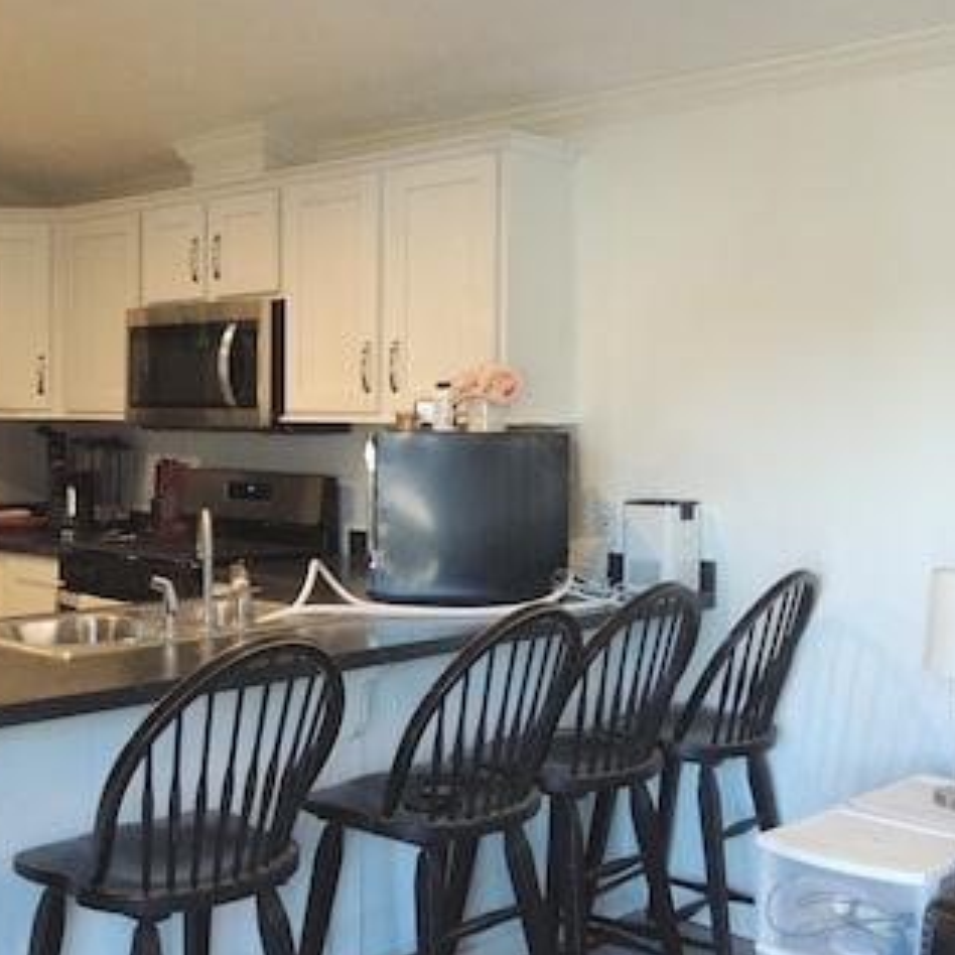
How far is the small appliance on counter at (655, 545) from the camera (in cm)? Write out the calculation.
Edge pixels: (646, 499), (646, 588)
Actual size ≈ 23.9 cm
Apparent size = 588 - 499 = 89 px
Focal length ≈ 1400 px
Depth = focal length * actual size / apparent size = 1400 * 23.9 / 89 = 376.0 cm
